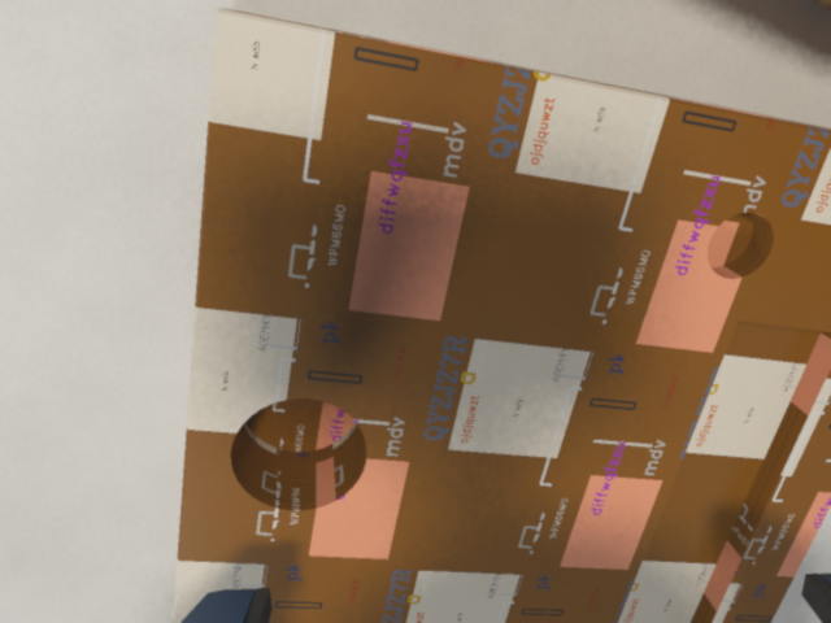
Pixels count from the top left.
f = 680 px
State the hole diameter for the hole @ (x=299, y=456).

26 millimeters

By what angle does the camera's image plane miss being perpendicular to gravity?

25 deg

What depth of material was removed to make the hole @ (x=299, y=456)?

20 millimeters

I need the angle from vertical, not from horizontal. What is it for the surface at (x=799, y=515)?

90 deg

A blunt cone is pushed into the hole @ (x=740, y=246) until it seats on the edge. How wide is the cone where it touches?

13 millimeters

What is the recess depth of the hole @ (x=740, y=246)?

6 millimeters

